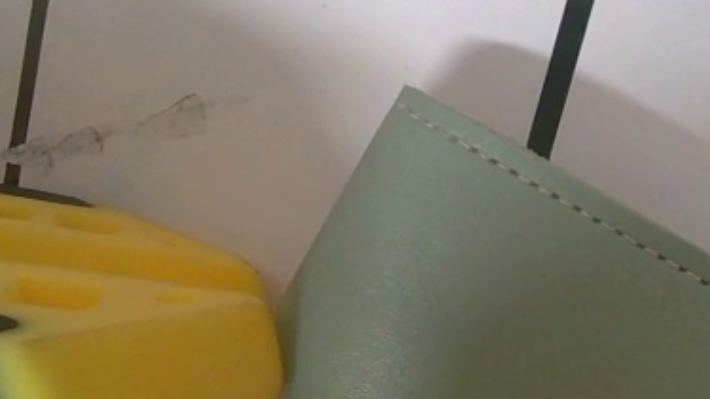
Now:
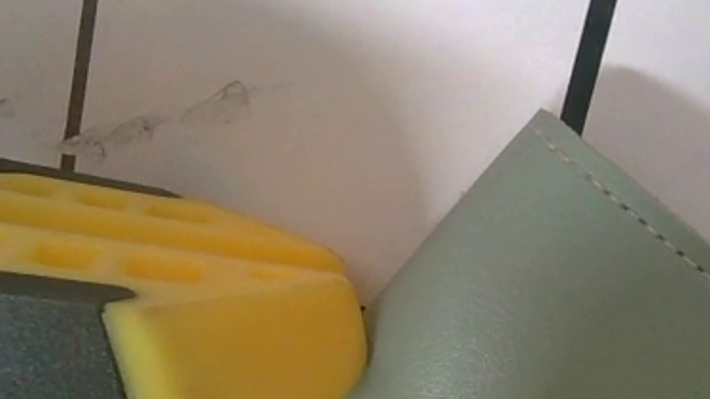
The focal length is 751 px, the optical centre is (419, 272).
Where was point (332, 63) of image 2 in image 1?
[292, 79]
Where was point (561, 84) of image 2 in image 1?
[529, 108]
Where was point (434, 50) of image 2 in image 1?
[398, 70]
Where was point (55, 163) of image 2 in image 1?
out of view
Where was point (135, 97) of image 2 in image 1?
[85, 106]
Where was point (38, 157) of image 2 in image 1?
out of view
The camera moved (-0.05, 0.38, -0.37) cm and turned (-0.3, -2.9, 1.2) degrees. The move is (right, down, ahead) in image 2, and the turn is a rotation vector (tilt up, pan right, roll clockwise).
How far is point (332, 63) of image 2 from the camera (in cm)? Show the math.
Same point in image 1: (292, 79)
Lens distortion: small
Without the rotation = (292, 79) rotated by (0.3, 2.9, -1.2) degrees = (327, 79)
Parallax in y = 79 − 63 = 16 px
Pixels from centre = 79 − 272 = -193 px
Depth = (focal length × move down − pixels from centre × move ahead) ÷ parallax = (751 × 0.38 − (-193) × (-0.37)) ÷ 16 = (285.38 − 71.41) ÷ 16 = 213.97 ÷ 16 = 13.4 cm
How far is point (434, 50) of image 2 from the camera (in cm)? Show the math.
Same point in image 1: (398, 70)
Lens distortion: small
Without the rotation = (398, 70) rotated by (0.3, 2.9, -1.2) degrees = (432, 66)
Parallax in y = 66 − 50 = 16 px
Pixels from centre = 66 − 272 = -206 px
Depth = (focal length × move down − pixels from centre × move ahead) ÷ parallax = (751 × 0.38 − (-206) × (-0.37)) ÷ 16 = (285.38 − 76.22) ÷ 16 = 209.16 ÷ 16 = 13.1 cm
